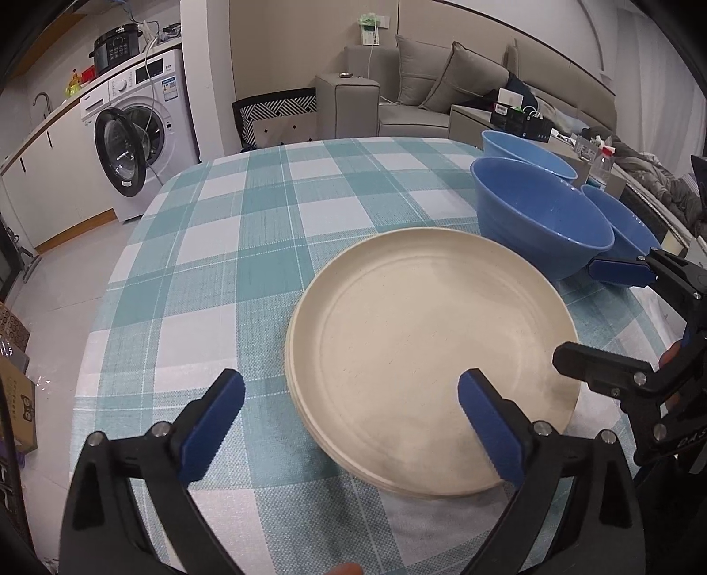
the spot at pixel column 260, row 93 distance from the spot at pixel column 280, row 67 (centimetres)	22.0
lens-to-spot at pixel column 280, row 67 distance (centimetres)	121.0
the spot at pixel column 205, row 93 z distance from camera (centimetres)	85.0
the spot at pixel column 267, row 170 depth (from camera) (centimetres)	40.6
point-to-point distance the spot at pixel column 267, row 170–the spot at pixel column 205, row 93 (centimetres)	99.3
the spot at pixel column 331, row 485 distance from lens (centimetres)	13.3
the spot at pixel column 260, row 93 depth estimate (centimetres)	132.4
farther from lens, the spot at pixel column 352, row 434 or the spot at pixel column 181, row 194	spot at pixel column 181, row 194
